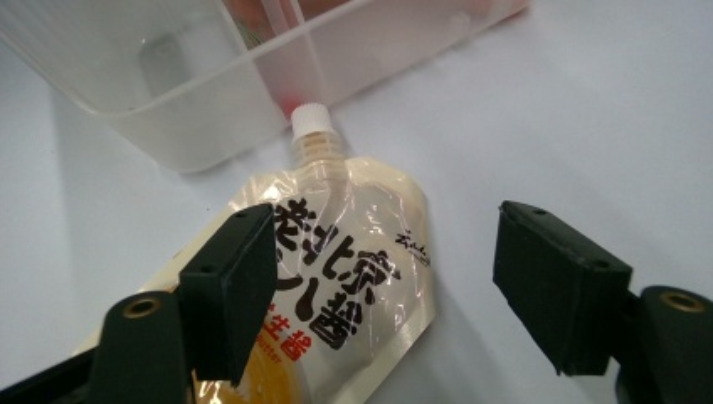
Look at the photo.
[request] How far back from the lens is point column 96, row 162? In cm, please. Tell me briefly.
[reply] I'd estimate 18.8 centimeters.
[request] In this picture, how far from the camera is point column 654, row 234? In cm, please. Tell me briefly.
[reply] It's roughly 13.1 centimeters from the lens.
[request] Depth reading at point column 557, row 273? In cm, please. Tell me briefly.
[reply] 6.8 centimeters, roughly.
